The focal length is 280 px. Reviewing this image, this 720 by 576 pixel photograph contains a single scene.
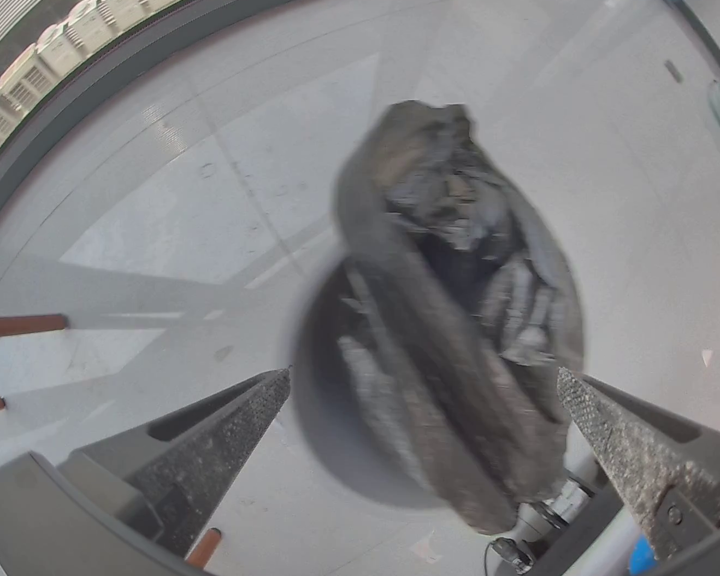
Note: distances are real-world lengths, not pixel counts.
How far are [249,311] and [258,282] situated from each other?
0.043 m

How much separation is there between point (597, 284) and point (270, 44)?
80.4 cm

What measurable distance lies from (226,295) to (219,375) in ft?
0.377

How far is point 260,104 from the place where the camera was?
0.413m

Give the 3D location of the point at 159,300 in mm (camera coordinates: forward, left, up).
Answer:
(398, 305, -28)

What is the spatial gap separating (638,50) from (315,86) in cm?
122.0

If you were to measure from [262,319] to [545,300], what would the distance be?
0.358 meters

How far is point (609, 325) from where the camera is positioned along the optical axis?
44.8 centimetres

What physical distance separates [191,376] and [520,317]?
43.7 cm

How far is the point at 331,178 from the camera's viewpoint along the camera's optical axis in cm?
42.1

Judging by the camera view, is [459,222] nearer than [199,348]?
Yes

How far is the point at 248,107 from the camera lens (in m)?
0.412

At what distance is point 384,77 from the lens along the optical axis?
0.427 m

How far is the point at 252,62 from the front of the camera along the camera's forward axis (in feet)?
1.349

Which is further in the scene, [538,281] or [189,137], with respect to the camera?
[189,137]

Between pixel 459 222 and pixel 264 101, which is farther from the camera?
pixel 264 101

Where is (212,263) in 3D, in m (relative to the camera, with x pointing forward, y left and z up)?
(0.406, 0.218, 0.030)

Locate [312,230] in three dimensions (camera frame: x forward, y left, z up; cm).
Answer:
(41.7, 7.1, 8.3)

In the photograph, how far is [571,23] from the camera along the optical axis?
18.27 inches

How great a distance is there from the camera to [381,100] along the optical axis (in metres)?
0.426

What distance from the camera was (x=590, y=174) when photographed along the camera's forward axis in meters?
0.452
